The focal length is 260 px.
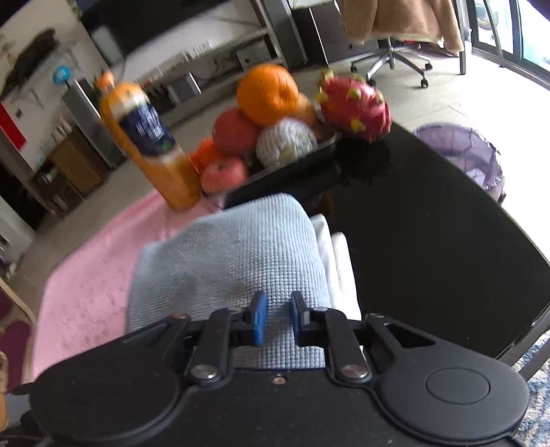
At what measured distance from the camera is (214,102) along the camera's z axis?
198.7cm

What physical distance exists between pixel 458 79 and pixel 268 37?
1458 mm

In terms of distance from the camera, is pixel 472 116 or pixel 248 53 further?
pixel 248 53

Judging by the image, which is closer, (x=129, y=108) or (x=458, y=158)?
(x=129, y=108)

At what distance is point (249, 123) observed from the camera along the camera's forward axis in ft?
1.154

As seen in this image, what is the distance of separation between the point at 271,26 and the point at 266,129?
1910 millimetres

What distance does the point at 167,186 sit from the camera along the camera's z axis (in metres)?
0.391

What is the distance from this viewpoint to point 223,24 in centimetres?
155.2

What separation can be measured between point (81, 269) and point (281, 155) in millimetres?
481

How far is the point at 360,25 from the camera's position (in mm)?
883

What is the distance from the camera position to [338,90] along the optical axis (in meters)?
0.337

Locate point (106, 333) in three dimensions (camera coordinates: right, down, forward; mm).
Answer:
(-261, 141, 300)

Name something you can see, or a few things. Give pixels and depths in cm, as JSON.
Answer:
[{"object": "dark worktop", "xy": [429, 248], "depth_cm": 25.2}]

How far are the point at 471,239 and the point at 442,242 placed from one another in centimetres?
3.8

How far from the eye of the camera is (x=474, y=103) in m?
0.927

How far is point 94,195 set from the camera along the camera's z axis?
6.132 feet

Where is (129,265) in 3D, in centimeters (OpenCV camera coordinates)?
(-25.3, 4.5, 37.5)

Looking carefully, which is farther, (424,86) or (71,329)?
(424,86)
